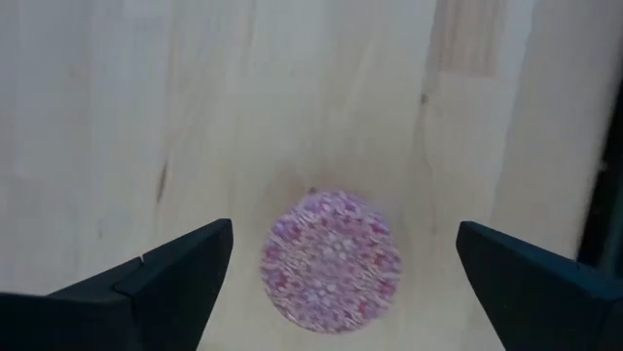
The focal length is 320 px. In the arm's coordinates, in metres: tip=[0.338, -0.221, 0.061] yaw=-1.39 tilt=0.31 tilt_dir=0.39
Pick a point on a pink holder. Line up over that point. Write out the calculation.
Pink holder: at (331, 260)
Where the gripper would land: (342, 221)
Offset right in the image ~ -0.004 m
Offset up in the image ~ -0.018 m
Image right, in the arm's axes = (cos(yaw), sin(yaw)) = (cos(-1.39), sin(-1.39)) = (0.180, -0.984)
Image up, in the arm's axes = (-sin(yaw), cos(yaw)) = (0.984, 0.180)
Move = offset right * image right + offset up * image up = -0.004 * (0.180, -0.984) + (-0.018) * (0.984, 0.180) = (-0.018, 0.001) m
Goal = tip + move = (0.338, -0.221) + (-0.018, 0.001) = (0.320, -0.220) m
Length of the move = sqrt((-0.018)**2 + 0.001**2) = 0.018 m
Lined up to begin with (within 0.02 m)? 0.018 < 0.02, so yes
